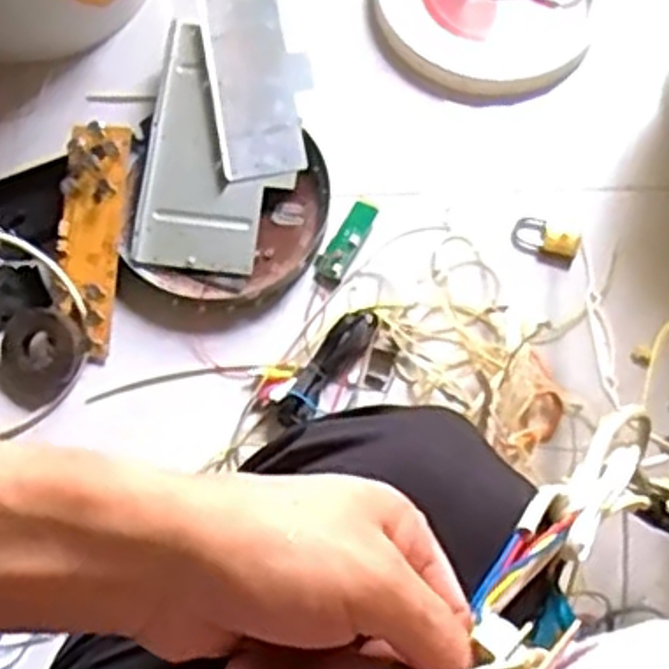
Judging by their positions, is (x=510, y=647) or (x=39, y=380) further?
(x=39, y=380)

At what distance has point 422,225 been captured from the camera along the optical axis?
896 mm

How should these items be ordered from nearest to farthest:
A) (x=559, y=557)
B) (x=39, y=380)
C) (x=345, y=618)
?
1. (x=345, y=618)
2. (x=559, y=557)
3. (x=39, y=380)

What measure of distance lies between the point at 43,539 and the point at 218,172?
623mm

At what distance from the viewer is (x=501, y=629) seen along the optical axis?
33.1cm

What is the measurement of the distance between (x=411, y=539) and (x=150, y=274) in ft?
1.921

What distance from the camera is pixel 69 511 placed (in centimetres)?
29.9

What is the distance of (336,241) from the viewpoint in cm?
88.4

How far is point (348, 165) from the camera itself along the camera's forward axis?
0.900m

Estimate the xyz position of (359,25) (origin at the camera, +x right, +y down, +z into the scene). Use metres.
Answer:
(0.024, -0.297, 0.950)

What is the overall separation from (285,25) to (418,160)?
17.8 cm

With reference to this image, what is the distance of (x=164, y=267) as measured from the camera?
88.1cm

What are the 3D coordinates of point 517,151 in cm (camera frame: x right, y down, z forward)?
(17.2, -17.2, 93.2)

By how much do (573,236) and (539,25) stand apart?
22.7 centimetres

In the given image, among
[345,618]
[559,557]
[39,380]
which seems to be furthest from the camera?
[39,380]

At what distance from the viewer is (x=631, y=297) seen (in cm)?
87.5

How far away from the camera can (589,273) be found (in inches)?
34.37

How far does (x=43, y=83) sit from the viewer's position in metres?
0.951

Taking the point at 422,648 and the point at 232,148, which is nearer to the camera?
the point at 422,648

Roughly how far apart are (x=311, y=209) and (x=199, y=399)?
0.198 meters

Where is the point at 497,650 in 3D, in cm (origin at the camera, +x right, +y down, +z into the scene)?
(5.3, 10.3, 32.6)

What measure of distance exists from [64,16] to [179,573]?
29.22 inches

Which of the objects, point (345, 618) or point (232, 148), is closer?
point (345, 618)
